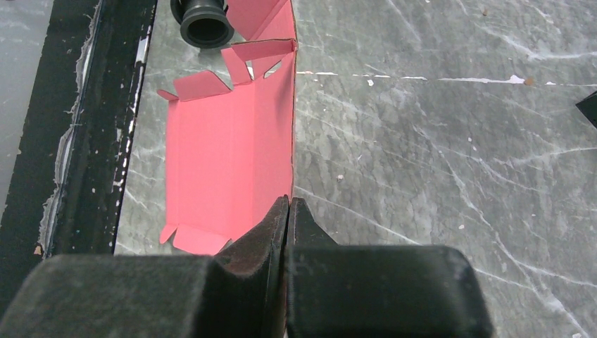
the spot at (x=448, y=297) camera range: 3.0cm
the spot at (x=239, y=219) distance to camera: 24.0cm
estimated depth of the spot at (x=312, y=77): 34.1cm
